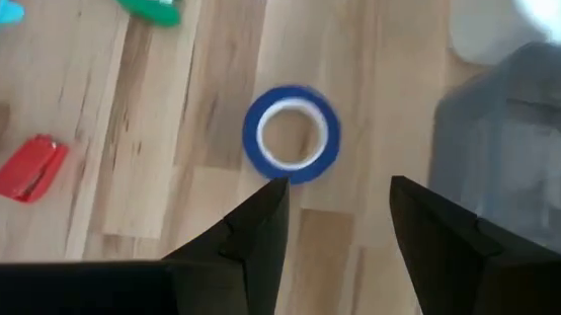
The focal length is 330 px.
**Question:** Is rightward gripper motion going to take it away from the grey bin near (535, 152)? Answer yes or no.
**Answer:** No.

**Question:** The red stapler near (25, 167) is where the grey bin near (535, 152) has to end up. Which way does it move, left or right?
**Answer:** left

